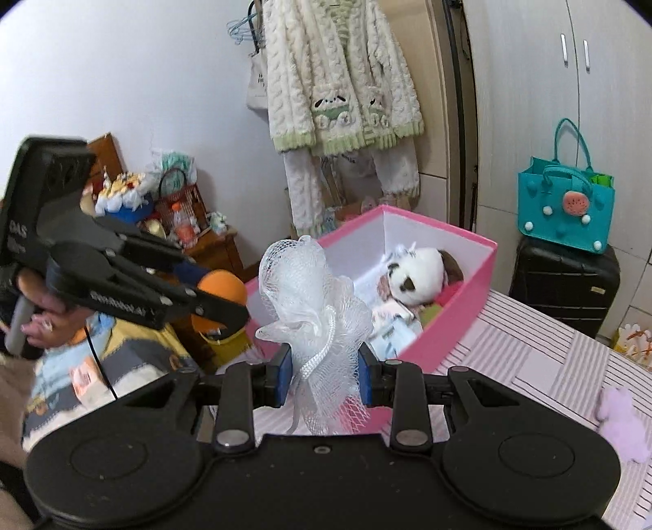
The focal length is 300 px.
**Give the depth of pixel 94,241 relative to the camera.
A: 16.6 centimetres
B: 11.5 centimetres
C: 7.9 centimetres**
A

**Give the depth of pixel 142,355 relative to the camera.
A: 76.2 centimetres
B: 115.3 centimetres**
A

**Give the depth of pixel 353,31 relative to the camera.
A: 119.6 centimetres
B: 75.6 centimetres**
B

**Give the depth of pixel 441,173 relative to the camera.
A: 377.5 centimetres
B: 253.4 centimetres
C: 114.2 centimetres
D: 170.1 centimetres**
C

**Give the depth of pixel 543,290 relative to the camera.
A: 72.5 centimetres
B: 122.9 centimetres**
A

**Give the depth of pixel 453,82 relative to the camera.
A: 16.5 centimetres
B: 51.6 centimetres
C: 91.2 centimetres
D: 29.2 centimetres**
C

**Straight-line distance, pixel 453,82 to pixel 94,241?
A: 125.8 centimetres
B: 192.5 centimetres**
A

